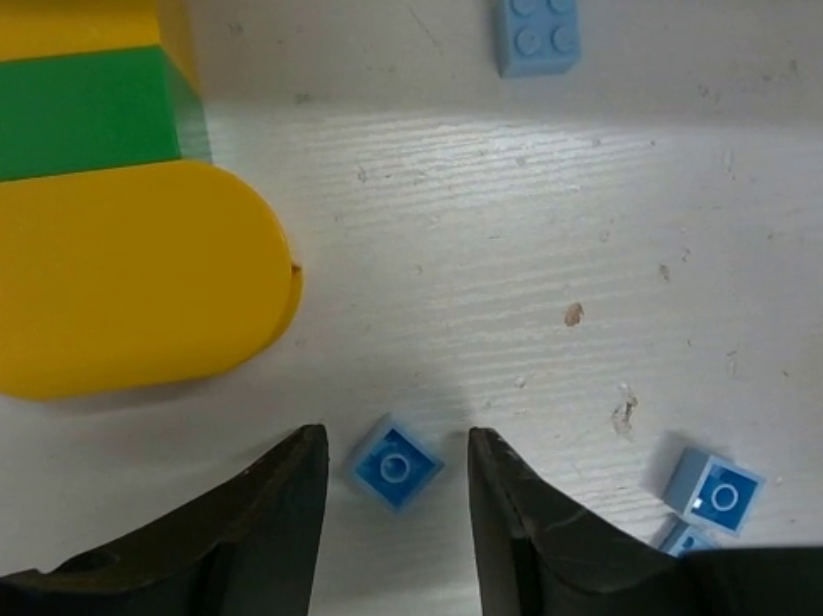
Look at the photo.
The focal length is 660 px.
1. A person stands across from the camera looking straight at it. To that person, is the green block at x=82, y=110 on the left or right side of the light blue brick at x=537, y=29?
right
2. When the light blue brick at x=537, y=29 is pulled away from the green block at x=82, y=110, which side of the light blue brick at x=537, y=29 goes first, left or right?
right
